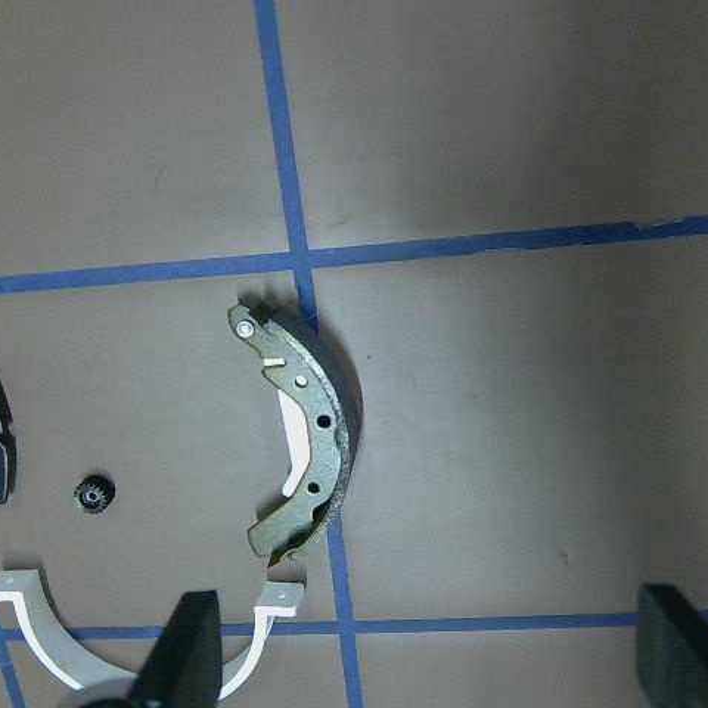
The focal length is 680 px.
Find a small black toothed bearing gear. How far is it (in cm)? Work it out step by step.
Position in the image: (93, 494)
Edge pixels: (80, 508), (108, 479)
Span in the image = sqrt((108 - 80)^2 + (508 - 479)^2) = 40 px
Actual span ≈ 2.4 cm
Distance from the camera = focal length * actual span / span in the image = 680 * 2.4 / 40 = 40.8 cm
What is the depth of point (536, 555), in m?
0.414
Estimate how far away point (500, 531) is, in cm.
41.1
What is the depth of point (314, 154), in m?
0.353
